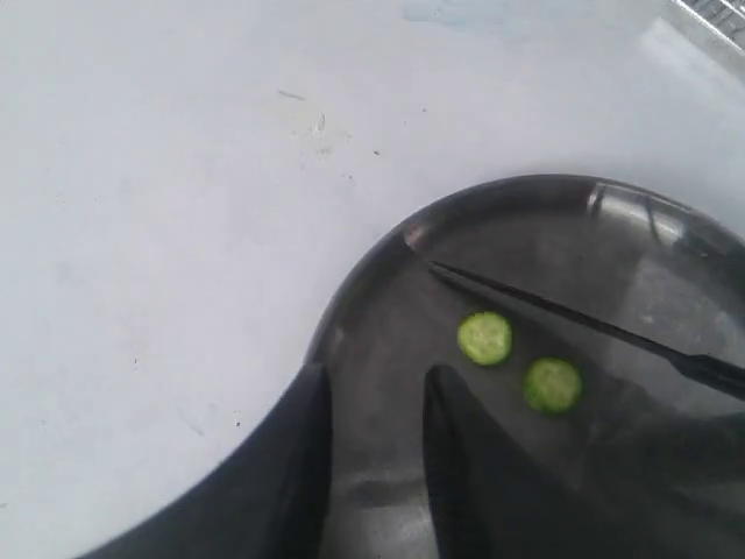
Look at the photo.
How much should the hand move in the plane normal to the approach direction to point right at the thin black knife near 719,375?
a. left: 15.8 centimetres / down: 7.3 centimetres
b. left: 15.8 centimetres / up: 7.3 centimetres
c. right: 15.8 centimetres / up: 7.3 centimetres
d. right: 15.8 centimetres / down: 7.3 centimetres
d
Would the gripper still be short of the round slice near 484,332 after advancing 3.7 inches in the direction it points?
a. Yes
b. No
a
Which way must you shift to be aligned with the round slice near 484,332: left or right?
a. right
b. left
a
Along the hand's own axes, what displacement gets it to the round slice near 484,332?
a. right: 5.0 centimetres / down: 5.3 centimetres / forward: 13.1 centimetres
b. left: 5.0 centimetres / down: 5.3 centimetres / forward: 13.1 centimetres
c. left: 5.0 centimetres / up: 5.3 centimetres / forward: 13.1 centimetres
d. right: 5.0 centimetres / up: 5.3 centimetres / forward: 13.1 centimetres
a
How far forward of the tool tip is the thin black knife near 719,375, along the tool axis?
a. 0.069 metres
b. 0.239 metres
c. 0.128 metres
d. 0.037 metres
c
